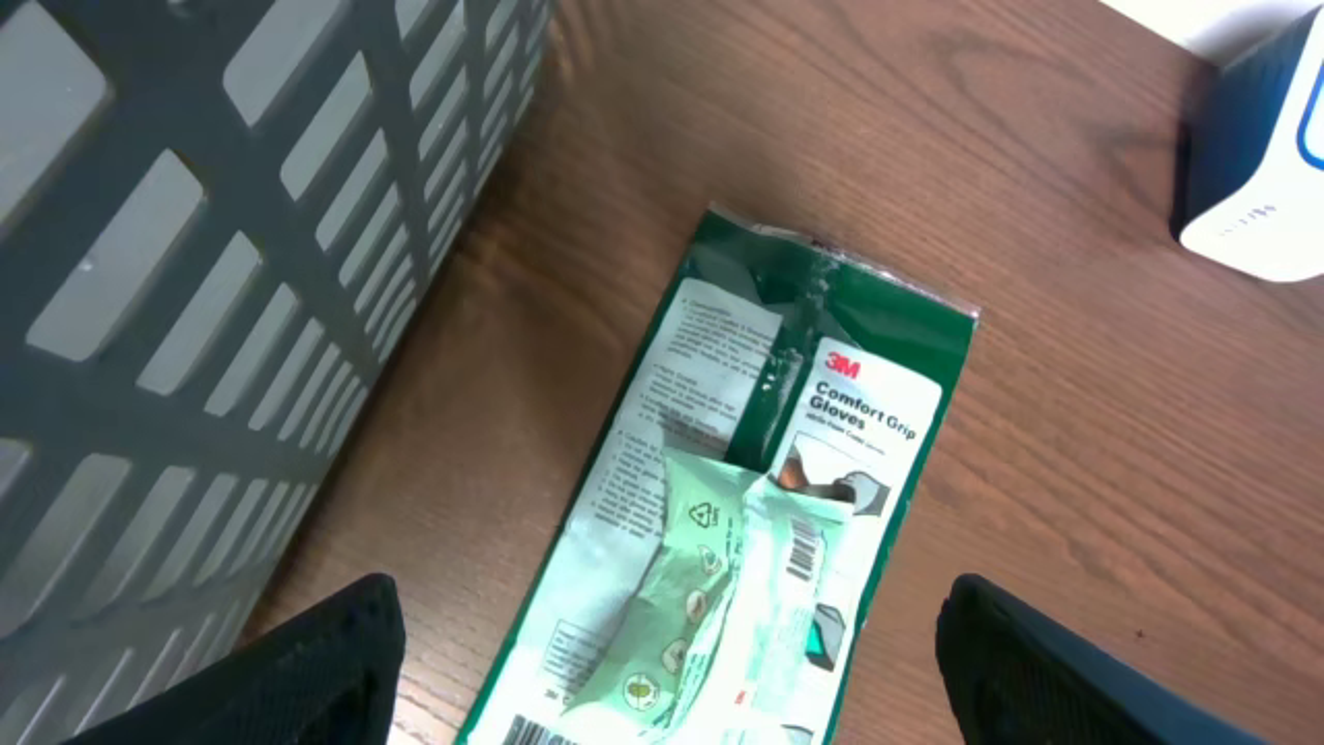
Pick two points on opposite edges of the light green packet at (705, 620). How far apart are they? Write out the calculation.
True span: about 6.8 cm
Endpoints: (635, 595), (802, 656)
Span in the image = sqrt((802 - 635)^2 + (656 - 595)^2) = 178 px
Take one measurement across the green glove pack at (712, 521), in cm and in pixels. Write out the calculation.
True span: about 13.3 cm
Endpoints: (587, 468), (874, 591)
Span in the image = sqrt((874 - 587)^2 + (591 - 468)^2) = 312 px
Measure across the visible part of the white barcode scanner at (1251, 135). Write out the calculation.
True span: about 12.7 cm
Endpoints: (1251, 50), (1251, 274)
Span in the image = 274 - 50 = 224 px
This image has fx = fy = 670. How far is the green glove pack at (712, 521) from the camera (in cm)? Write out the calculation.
Distance from the camera = focal length * true span / span in the image = 670 * 13.3 / 312 = 28.6 cm
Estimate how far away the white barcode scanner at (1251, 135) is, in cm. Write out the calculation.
Distance from the camera = focal length * true span / span in the image = 670 * 12.7 / 224 = 38.0 cm
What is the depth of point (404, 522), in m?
0.272
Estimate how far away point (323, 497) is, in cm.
26.8
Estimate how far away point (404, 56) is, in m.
0.123
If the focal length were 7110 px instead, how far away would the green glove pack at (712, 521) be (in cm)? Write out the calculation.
Distance from the camera = focal length * true span / span in the image = 7110 * 13.3 / 312 = 303.1 cm
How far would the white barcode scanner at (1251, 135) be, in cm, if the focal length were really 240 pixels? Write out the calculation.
Distance from the camera = focal length * true span / span in the image = 240 * 12.7 / 224 = 13.6 cm
